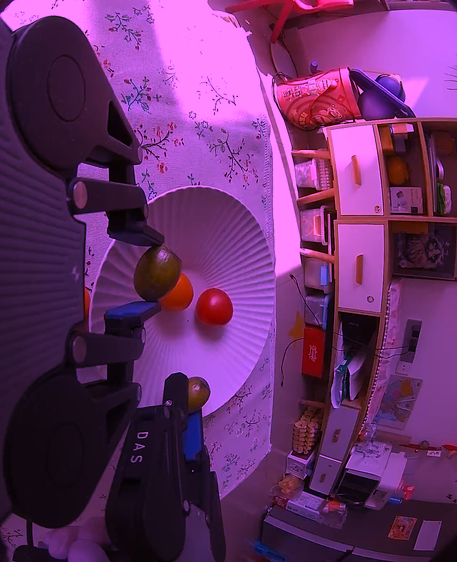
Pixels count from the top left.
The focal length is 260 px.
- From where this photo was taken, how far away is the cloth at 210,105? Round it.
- Around 0.25 m
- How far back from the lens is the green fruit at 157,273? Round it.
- Around 0.14 m
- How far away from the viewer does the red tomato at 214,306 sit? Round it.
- Around 0.24 m
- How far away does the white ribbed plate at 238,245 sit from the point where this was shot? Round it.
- Around 0.27 m
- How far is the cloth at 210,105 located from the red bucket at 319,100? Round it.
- Around 0.92 m
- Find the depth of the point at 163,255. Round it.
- Around 0.15 m
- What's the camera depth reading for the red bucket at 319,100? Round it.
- Around 0.86 m
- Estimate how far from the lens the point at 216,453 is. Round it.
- Around 0.33 m
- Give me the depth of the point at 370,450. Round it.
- Around 1.17 m
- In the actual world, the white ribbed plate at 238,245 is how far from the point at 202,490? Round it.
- Around 0.22 m
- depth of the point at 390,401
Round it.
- Around 1.18 m
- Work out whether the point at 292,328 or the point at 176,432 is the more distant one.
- The point at 292,328
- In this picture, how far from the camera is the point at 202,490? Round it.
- Around 0.13 m
